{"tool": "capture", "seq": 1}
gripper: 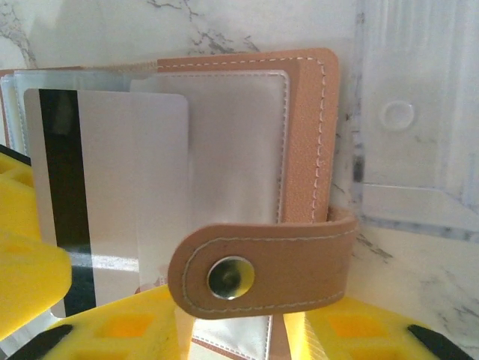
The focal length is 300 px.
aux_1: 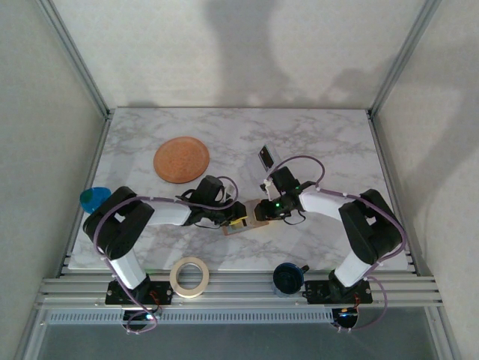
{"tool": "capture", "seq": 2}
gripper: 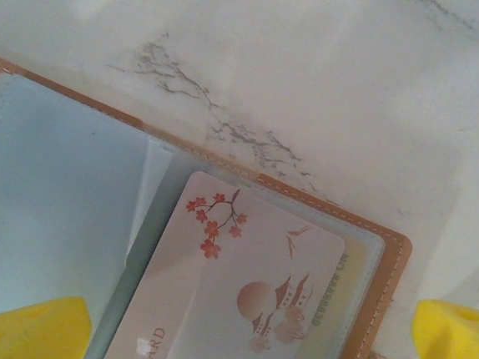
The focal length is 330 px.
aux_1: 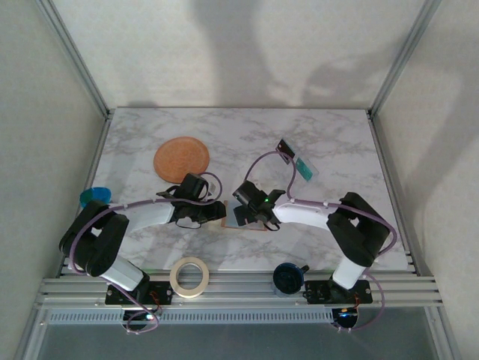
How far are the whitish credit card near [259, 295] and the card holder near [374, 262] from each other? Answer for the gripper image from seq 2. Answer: Best guess: 4.3 cm.
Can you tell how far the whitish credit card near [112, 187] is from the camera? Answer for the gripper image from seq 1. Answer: About 9.8 cm from the camera.
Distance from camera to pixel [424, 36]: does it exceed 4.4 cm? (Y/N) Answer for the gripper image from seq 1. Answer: Y
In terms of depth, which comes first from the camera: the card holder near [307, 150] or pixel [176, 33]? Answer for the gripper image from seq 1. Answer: Looks like the card holder near [307, 150].
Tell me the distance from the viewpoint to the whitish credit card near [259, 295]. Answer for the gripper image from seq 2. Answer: Approximately 10.2 cm.
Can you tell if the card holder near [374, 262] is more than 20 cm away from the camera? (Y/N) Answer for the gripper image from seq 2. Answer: N
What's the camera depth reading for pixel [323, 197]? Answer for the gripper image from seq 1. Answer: Maybe 7.9 cm.
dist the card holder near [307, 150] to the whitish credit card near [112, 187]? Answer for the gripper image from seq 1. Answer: Roughly 6.4 cm.
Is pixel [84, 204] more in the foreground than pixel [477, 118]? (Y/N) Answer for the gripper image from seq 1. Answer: N
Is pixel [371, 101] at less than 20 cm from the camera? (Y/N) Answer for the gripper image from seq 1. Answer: Y
